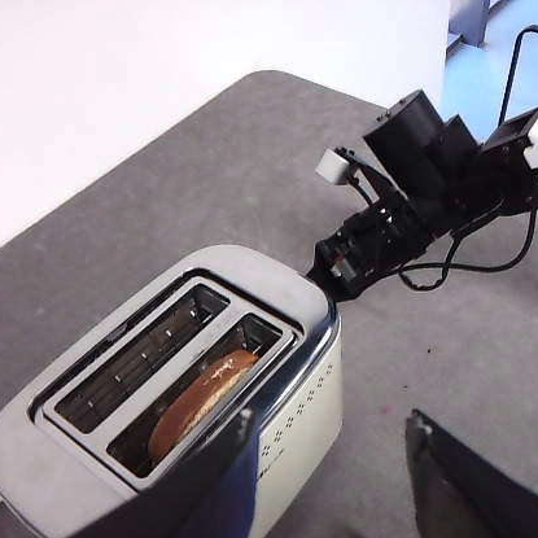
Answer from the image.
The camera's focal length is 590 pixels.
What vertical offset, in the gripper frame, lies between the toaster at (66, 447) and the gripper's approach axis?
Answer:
145 mm down
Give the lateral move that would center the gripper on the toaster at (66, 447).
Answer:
173 mm left
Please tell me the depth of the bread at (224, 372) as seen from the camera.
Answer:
418 mm
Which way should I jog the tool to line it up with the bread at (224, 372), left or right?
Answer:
left
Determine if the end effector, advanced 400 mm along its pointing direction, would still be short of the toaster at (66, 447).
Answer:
no
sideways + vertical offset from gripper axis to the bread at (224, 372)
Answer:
77 mm left, 115 mm down
